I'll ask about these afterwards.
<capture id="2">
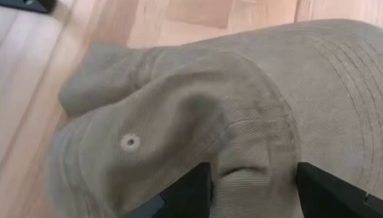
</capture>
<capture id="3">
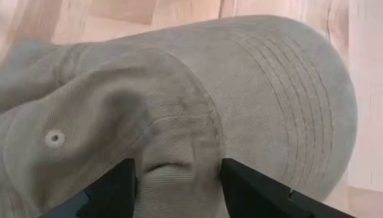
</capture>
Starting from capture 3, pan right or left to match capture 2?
left
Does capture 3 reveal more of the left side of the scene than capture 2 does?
no
